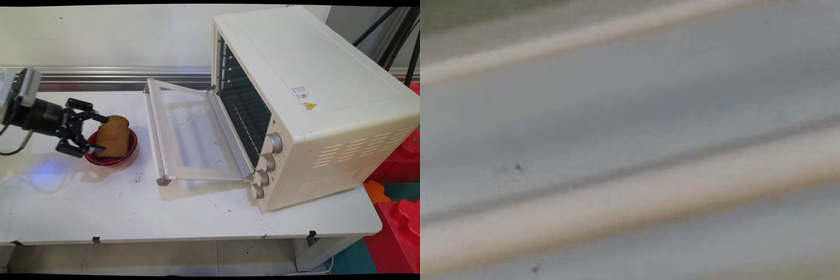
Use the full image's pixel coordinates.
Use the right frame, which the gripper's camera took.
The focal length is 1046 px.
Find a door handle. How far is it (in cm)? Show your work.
Location: (781, 176)
Edge pixels: (758, 143), (772, 195)
Span in pixels = sqrt((772 - 758)**2 + (195 - 143)**2) = 54 px
True span ~ 1.4 cm
Depth = focal length * true span / span in pixels = 1046 * 1.4 / 54 = 27.1 cm
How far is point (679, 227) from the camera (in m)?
0.429
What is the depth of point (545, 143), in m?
0.471
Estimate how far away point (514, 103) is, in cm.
49.1
